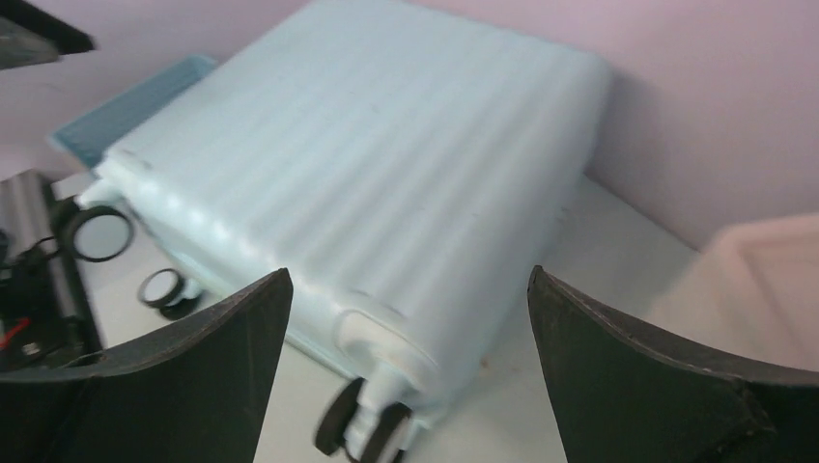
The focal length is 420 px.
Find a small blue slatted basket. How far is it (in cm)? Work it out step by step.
Location: (89, 134)
Opposite edges: (68, 152), (211, 58)
Apparent span = sqrt((211 - 68)^2 + (152 - 58)^2) = 171 px
Physical span: about 29.3 cm
Depth = focal length * physical span / apparent span = 420 * 29.3 / 171 = 72.0 cm
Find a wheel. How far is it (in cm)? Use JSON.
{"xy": [328, 441], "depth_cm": 27.7}
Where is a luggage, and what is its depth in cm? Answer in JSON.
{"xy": [365, 159], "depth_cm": 36.8}
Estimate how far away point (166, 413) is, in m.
0.072
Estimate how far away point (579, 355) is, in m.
0.104
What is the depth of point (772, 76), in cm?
40.3
